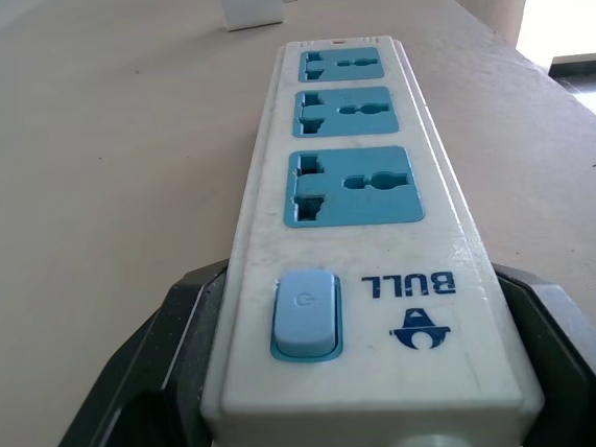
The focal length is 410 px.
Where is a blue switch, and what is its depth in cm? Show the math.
Location: (307, 313)
Edge pixels: (272, 315), (341, 315)
Size in the image = 341 − 272 = 69 px
Physical size ≈ 1.3 cm
Depth = focal length × physical size / size in the image = 410 × 1.3 / 69 = 7.7 cm
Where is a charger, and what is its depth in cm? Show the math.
Location: (251, 8)
Edge pixels: (223, 11), (283, 11)
Size in the image = 283 − 223 = 60 px
Physical size ≈ 4.4 cm
Depth = focal length × physical size / size in the image = 410 × 4.4 / 60 = 30.1 cm
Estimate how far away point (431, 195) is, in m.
0.10
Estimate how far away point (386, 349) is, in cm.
7.1
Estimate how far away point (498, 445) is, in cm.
7.1
